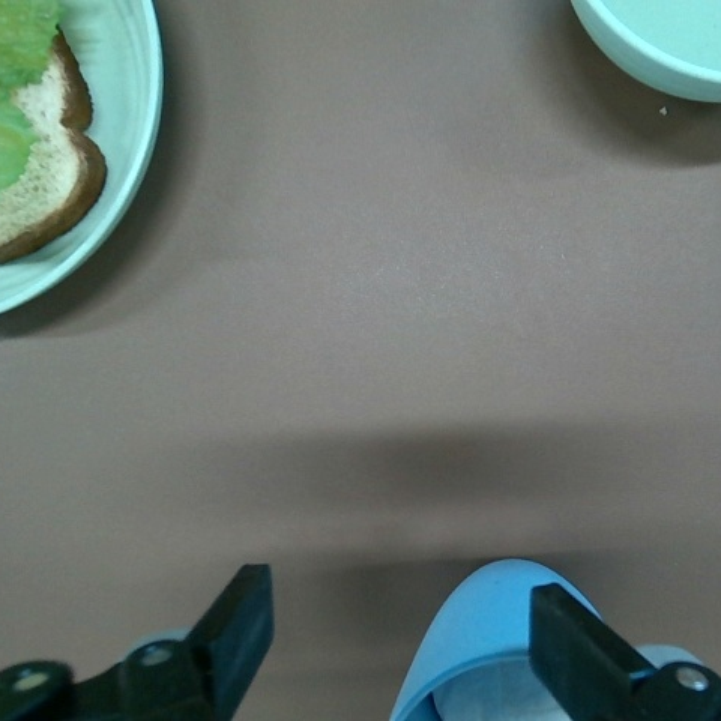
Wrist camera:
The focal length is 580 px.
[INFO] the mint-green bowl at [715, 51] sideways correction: right 116 mm
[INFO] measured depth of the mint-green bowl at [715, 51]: 222 mm
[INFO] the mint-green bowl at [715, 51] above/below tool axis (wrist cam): up 178 mm
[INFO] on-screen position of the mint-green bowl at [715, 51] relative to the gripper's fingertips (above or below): above
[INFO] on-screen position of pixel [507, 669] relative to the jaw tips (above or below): below
